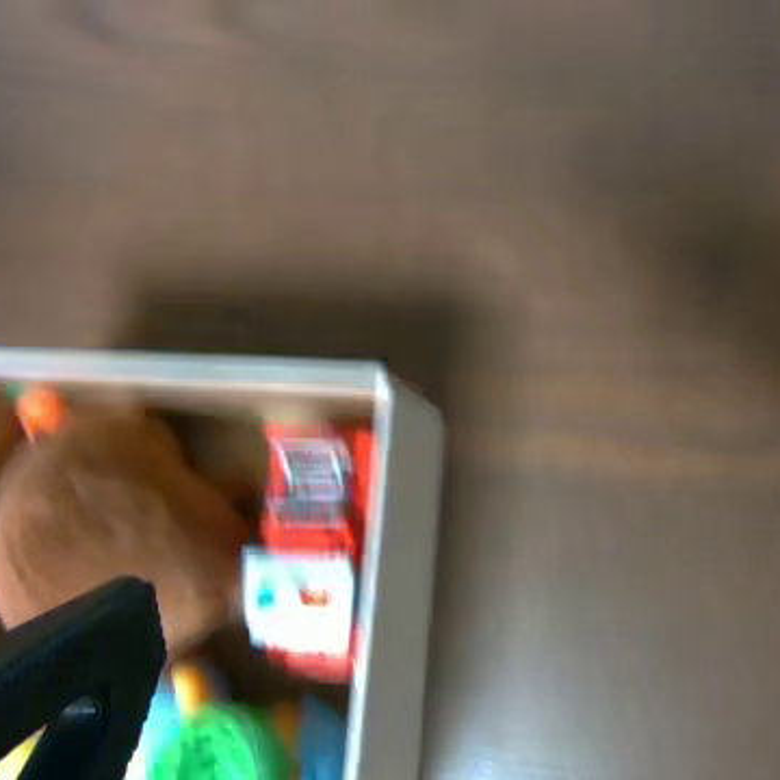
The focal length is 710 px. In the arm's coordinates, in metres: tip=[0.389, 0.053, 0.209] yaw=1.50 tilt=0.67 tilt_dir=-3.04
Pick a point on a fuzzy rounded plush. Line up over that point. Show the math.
Fuzzy rounded plush: at (81, 521)
Spot straight below the gripper: (555, 580)
Error right in the image ~ -0.164 m
Error up in the image ~ 0.021 m
Image right, in the arm's axes = (cos(yaw), sin(yaw)) = (cos(1.50), sin(1.50)) = (0.071, 0.997)
Image up, in the arm's axes = (-sin(yaw), cos(yaw)) = (-0.997, 0.071)
Move = error right * image right + error up * image up = -0.164 * (0.071, 0.997) + 0.021 * (-0.997, 0.071) = (-0.033, -0.162) m
New position = tip + move = (0.389, 0.053) + (-0.033, -0.162) = (0.356, -0.109) m
Length of the move = sqrt((-0.033)**2 + (-0.162)**2) = 0.165 m
Lined up to begin with (within 0.02 m)? 0.165 >= 0.02, so no
